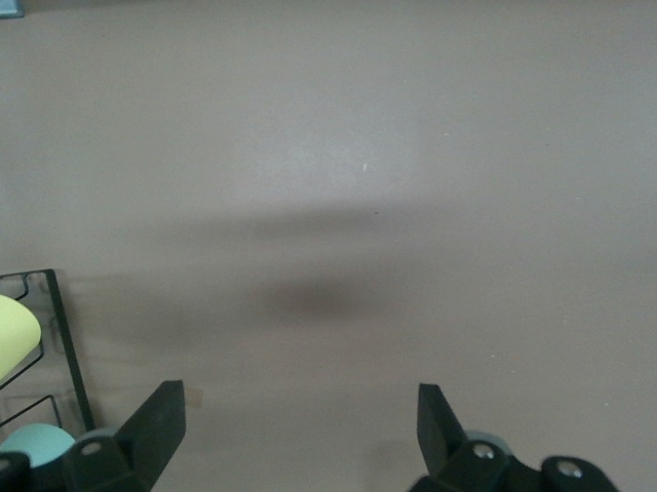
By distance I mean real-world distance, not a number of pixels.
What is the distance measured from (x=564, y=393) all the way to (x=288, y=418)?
0.33 metres

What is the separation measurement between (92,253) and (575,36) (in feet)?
1.84

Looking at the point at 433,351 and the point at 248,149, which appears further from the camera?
the point at 433,351

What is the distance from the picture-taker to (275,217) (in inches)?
16.90

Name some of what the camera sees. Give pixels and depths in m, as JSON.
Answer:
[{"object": "holder", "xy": [63, 338], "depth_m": 0.445}]

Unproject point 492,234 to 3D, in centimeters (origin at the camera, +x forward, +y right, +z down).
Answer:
(43.6, 17.7, -1.5)

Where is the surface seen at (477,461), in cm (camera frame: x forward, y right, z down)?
(10.0, 3.7, 5.4)

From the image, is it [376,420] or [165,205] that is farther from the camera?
[376,420]

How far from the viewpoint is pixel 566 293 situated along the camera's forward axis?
0.45 m

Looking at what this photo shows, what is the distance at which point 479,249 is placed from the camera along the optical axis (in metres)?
0.44

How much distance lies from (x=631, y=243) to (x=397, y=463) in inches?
14.59

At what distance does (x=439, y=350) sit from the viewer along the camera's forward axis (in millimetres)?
455

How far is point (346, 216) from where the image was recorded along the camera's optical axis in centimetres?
43.0

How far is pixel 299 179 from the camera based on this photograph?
0.42 meters

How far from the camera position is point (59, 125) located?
1.346 feet

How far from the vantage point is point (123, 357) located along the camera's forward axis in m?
0.45

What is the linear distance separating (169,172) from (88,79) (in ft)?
0.40
